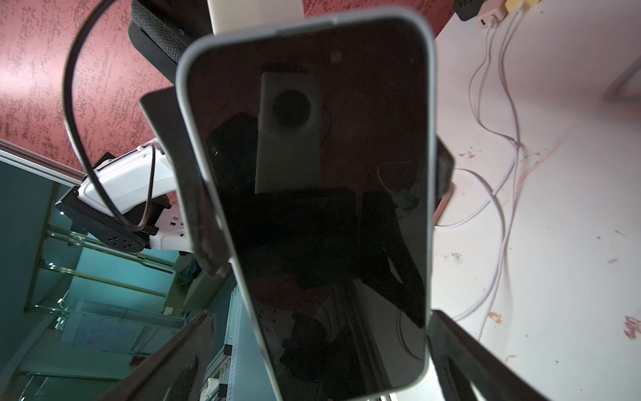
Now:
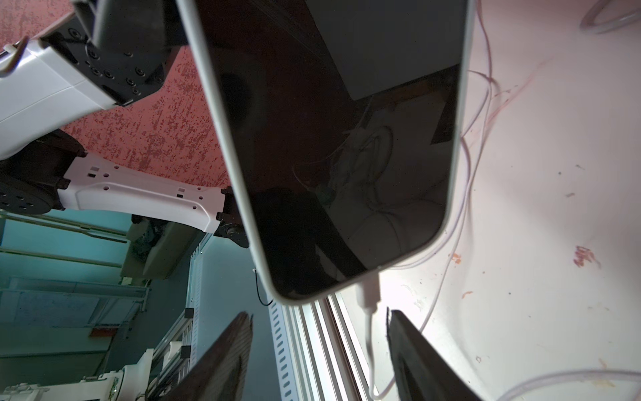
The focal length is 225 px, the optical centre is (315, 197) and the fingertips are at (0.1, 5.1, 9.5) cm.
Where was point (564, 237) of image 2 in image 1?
[612, 306]
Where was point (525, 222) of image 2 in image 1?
[567, 286]
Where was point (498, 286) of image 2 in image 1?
[543, 353]
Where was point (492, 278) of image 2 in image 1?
[536, 343]
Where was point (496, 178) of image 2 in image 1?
[532, 239]
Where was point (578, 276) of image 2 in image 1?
[630, 349]
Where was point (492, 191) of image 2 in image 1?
[529, 251]
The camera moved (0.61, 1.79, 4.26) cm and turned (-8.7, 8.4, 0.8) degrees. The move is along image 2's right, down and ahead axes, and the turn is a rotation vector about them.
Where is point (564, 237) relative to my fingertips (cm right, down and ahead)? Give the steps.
In image 1: (612, 306)
Lens distortion: small
Without the rotation = (612, 306) rotated by (8.7, -8.4, -0.8) degrees = (525, 251)
Parallax in x = 525 - 564 = -39 px
Pixels from centre = 525 - 315 = 210 px
Depth = (focal length * move right - pixels from centre * move ahead) / parallax = (225 * 0.61 - 210 * 4.26) / (-39) = (137.25 - 894.6) / (-39) = -757.35 / (-39) = 19.4 cm
Right of the camera ≈ 21.6 cm
Down from the camera ≈ 3.3 cm
From the fingertips = (right, down, depth) - fingertips = (21.6, 3.3, 19.4) - (0.1, 5.1, 9.5) = (21.5, -1.8, 9.9) cm
Between the fingers? no
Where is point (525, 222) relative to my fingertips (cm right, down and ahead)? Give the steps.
In image 1: (567, 286)
Lens distortion: small
Without the rotation = (567, 286) rotated by (8.7, -8.4, -0.8) degrees = (496, 237)
Parallax in x = 496 - 525 = -29 px
Pixels from centre = 496 - 315 = 181 px
Depth = (focal length * move right - pixels from centre * move ahead) / parallax = (225 * 0.61 - 181 * 4.26) / (-29) = (137.25 - 771.06) / (-29) = -633.81 / (-29) = 21.9 cm
Right of the camera = (x - centre x) * depth / focal length = (525 - 315) * 21.9 / 225 = 20.4 cm
Down from the camera = (y - centre y) * depth / focal length = (222 - 197) * 21.9 / 225 = 2.4 cm
From the fingertips = (right, down, depth) - fingertips = (20.4, 2.4, 21.9) - (0.1, 5.1, 9.5) = (20.3, -2.7, 12.4) cm
Between the fingers? no
